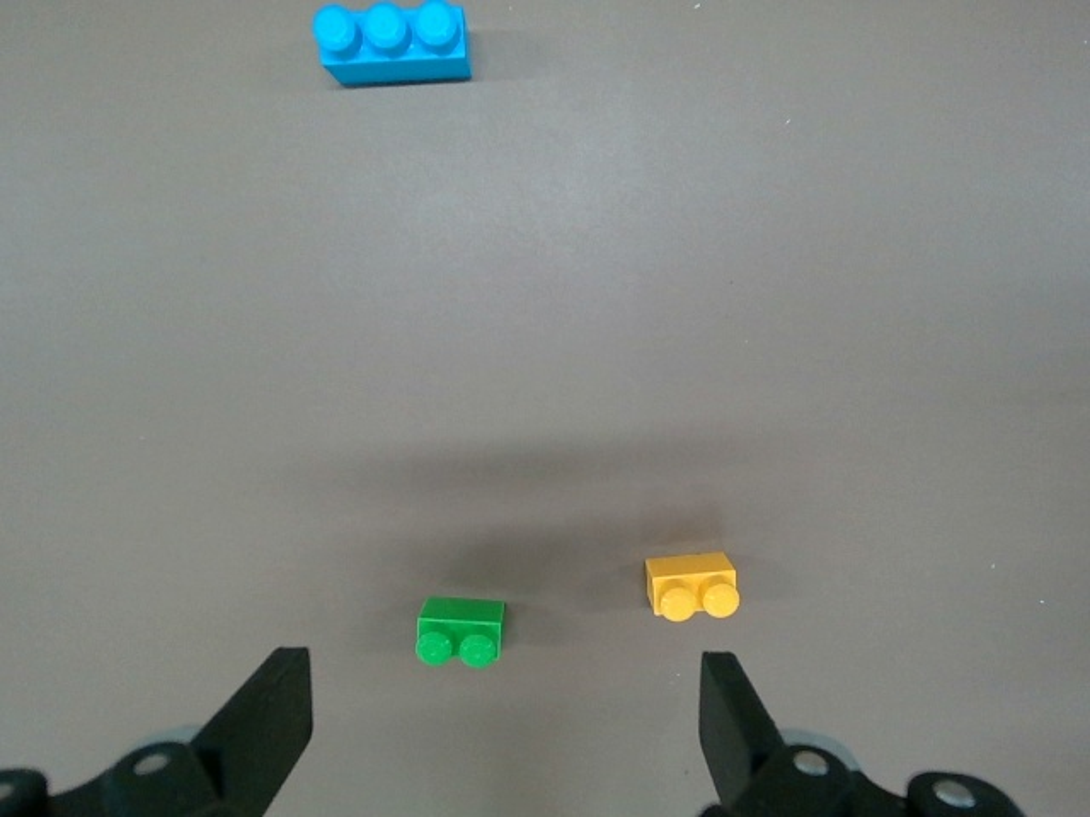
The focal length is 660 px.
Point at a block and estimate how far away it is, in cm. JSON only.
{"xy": [387, 43], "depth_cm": 41.0}
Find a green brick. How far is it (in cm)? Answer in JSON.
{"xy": [464, 628], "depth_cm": 48.8}
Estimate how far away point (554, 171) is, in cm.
47.1
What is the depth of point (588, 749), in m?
0.552
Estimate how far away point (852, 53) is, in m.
0.460
